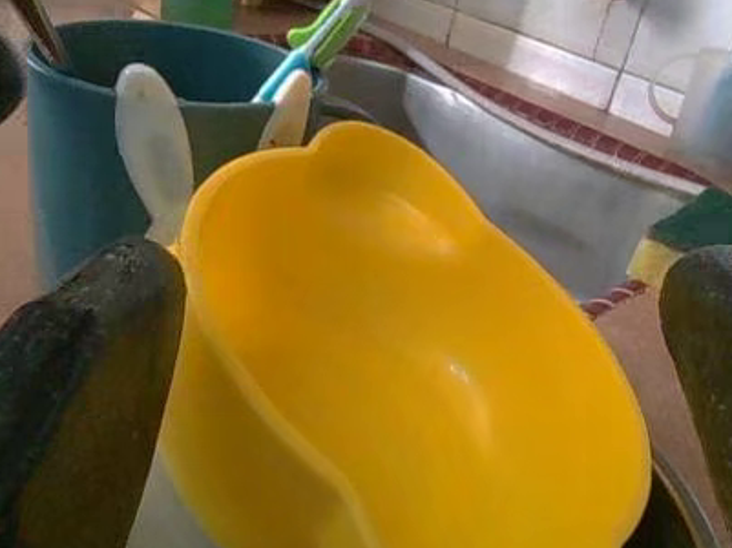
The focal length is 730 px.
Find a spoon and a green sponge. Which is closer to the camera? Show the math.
Spoon: pixel (148, 119), depth ≈ 17.5 cm
Green sponge: pixel (716, 220), depth ≈ 38.4 cm
Depths: 17.5 < 38.4
Answer: spoon
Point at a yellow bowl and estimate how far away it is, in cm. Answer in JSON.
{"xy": [470, 512], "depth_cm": 16.0}
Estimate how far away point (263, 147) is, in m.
0.19
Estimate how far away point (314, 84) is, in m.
0.22
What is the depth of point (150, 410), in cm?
8.5
